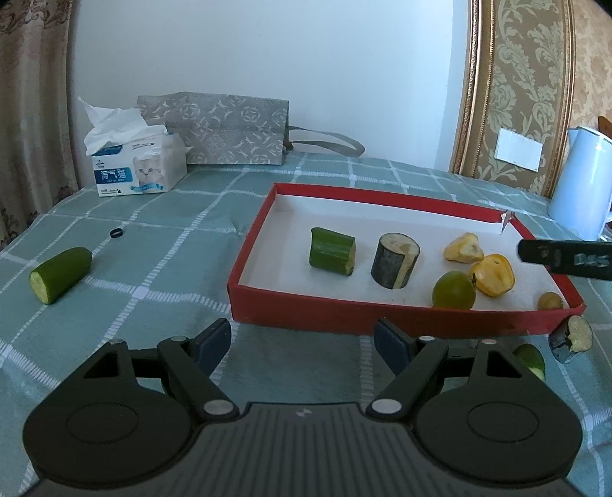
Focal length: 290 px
| farther of the spot at column 214, row 218 and the spot at column 140, row 187 | spot at column 140, row 187 |
| depth reading for the spot at column 204, row 76 (m) | 0.66 |
| straight-line distance the spot at column 140, row 187 to the spot at column 438, row 201 (m) | 0.42 |
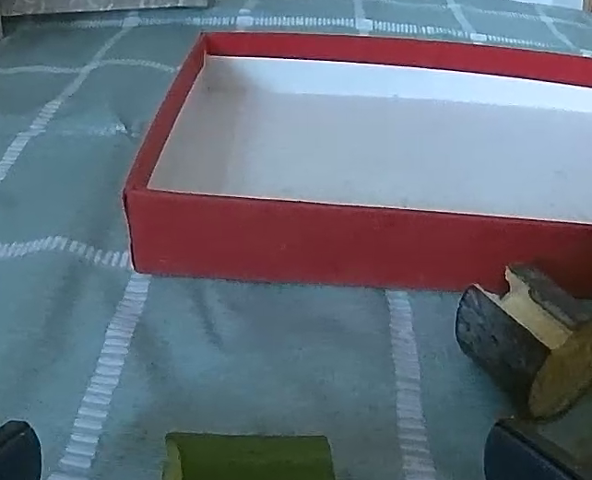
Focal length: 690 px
| farther of the spot at column 52, row 433 and the spot at column 472, row 49 | spot at column 472, row 49 |
| depth reading for the spot at column 326, row 134 (m) | 0.35 |
| straight-line distance the spot at column 269, row 208 to the spot at column 326, row 134 (m) | 0.13 |
